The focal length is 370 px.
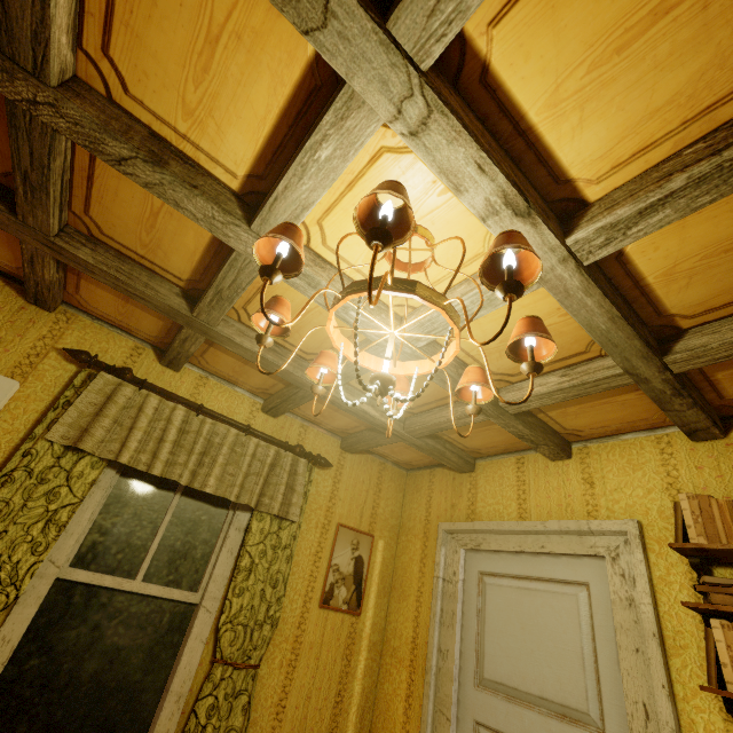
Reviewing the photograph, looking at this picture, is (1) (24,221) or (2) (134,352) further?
(2) (134,352)

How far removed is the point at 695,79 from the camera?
3.12 feet

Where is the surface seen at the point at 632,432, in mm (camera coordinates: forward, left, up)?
(2434, -1768, -437)

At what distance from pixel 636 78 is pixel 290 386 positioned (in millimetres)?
2445

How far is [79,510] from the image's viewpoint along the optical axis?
7.18 ft

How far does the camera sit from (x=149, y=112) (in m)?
1.31

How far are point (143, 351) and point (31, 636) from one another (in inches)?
68.6

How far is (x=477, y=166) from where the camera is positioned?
1117 millimetres

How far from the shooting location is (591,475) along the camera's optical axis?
2.50 m

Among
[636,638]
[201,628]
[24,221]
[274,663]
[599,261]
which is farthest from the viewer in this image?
[274,663]

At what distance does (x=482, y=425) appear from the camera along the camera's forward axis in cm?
278

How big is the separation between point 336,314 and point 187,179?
0.82m

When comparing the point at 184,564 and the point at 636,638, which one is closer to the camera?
the point at 636,638

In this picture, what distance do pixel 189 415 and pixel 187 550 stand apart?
0.94 m

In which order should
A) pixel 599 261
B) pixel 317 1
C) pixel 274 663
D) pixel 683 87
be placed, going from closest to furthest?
pixel 317 1 → pixel 683 87 → pixel 599 261 → pixel 274 663

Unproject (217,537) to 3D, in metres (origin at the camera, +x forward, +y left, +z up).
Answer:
(2.70, 1.10, -1.26)

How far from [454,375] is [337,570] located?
209 centimetres

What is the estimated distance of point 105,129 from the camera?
4.15 feet

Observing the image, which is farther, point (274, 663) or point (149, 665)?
point (274, 663)

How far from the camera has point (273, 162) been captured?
137 cm

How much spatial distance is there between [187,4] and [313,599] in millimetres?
3419

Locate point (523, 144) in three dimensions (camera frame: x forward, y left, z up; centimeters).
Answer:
(115, -50, 70)

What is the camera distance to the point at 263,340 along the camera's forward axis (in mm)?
1308
